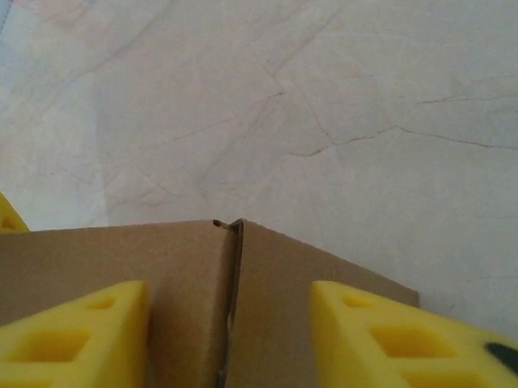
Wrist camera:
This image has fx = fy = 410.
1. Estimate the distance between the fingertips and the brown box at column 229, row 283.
about 7 millimetres
